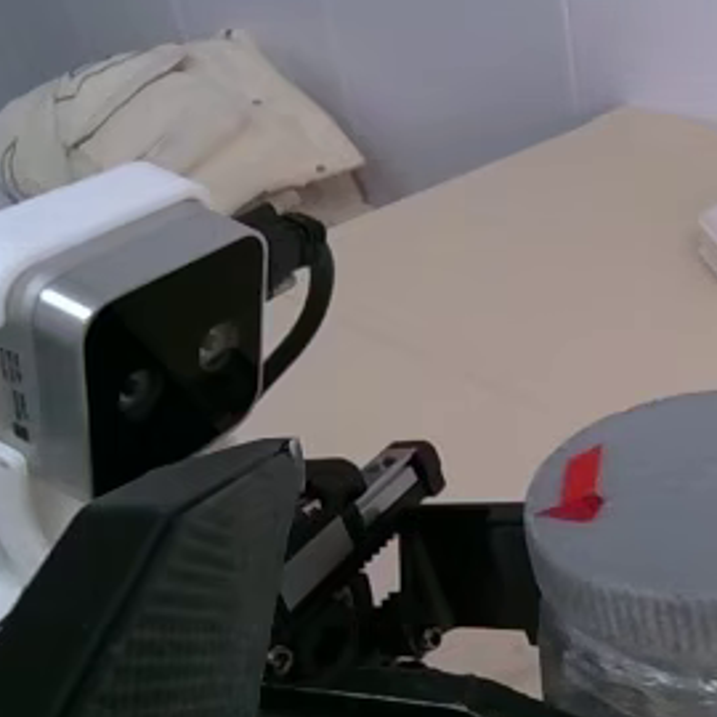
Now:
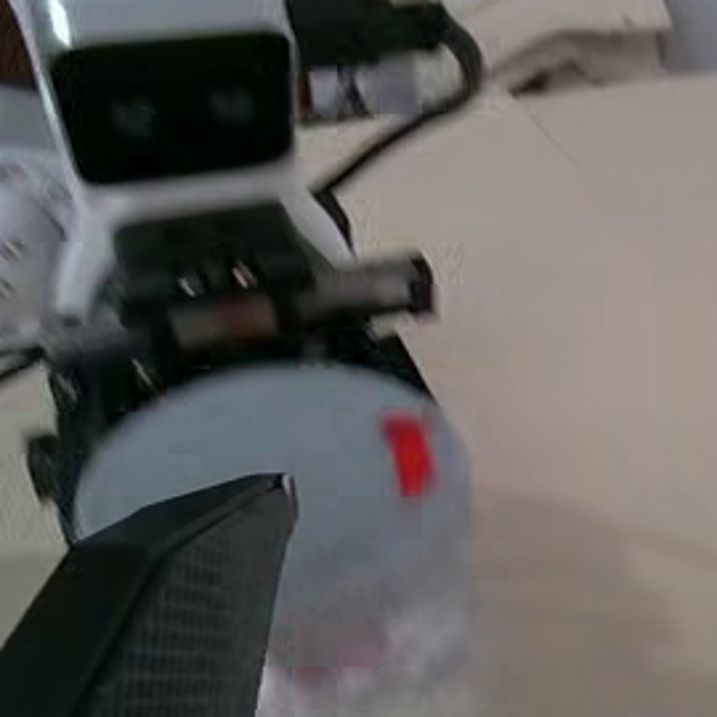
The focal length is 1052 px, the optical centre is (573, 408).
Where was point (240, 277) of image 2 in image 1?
moved
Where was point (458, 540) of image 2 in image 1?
moved
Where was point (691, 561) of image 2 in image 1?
out of view
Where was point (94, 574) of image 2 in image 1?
on the gripper
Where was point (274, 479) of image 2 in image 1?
on the gripper
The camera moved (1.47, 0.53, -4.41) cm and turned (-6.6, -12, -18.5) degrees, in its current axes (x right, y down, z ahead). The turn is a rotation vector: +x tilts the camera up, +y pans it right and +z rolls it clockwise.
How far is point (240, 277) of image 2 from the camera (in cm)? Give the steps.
Same point in image 1: it moved, so can't triangulate
Estimated depth ≈ 20.1 cm
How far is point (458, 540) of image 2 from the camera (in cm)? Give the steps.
Same point in image 1: it moved, so can't triangulate
Estimated depth ≈ 14.5 cm
